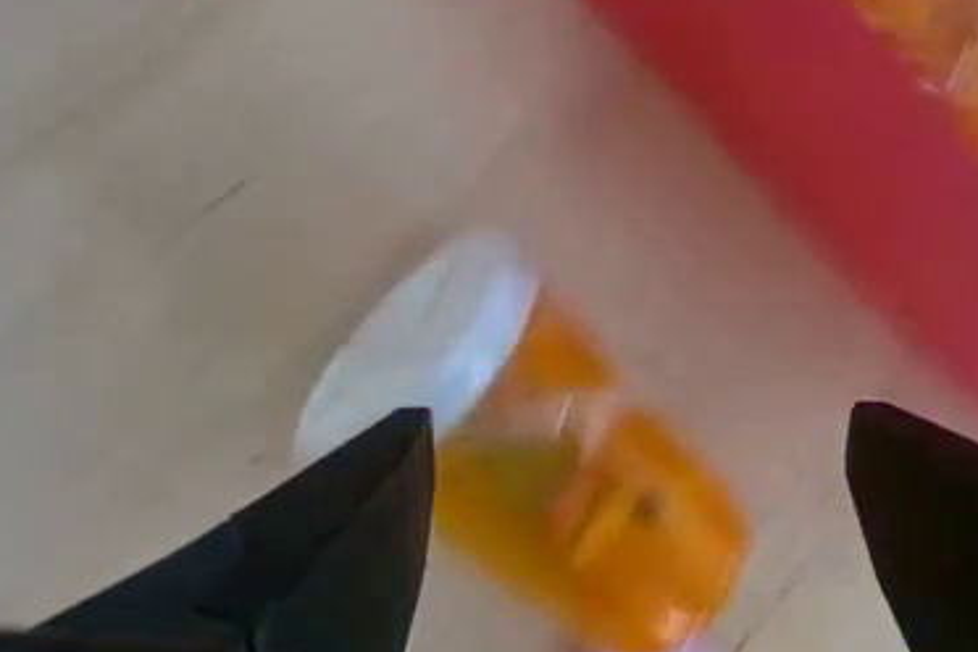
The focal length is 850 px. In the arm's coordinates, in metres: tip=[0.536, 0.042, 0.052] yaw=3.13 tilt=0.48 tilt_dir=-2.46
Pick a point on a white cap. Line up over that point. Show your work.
White cap: pixel (416, 340)
Going straight down, the gripper lands at: (589, 433)
Offset right in the image ≈ -0.024 m
Offset up in the image ≈ 0.014 m
Image right, in the arm's axes = (cos(yaw), sin(yaw)) = (cos(3.13), sin(3.13)) = (-1.000, 0.012)
Image up, in the arm's axes = (-sin(yaw), cos(yaw)) = (-0.012, -1.000)
Move = offset right × image right + offset up × image up = -0.024 × (-1.000, 0.012) + 0.014 × (-0.012, -1.000) = (0.024, -0.014) m
Target = tip + move = (0.536, 0.042) + (0.024, -0.014) = (0.560, 0.028) m
Length of the move = √(0.024² + (-0.014)²) = 0.028 m
Lined up before the move (within 0.02 m)? 0.028 ≥ 0.02, so no
